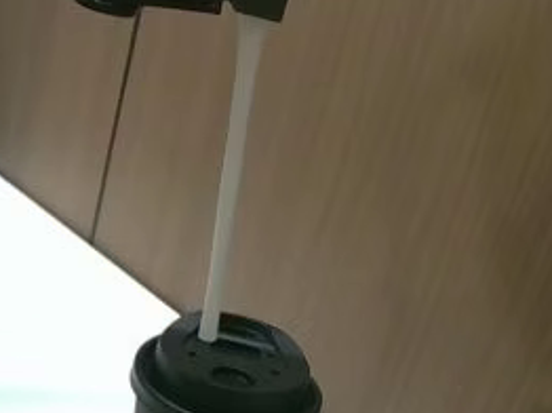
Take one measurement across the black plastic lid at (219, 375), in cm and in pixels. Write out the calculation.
Physical size ≈ 8.5 cm
Opposite edges: (136, 360), (318, 393)
Size in pixels = √((318 - 136)² + (393 - 360)²) = 185 px
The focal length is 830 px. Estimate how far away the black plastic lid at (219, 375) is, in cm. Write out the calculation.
Depth = focal length × physical size / size in pixels = 830 × 8.5 / 185 = 38.1 cm
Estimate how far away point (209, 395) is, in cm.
35.5
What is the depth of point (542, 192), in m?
0.45
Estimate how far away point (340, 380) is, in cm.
55.8
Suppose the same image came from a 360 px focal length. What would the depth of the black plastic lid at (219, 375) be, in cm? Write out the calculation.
Depth = focal length × physical size / size in pixels = 360 × 8.5 / 185 = 16.5 cm
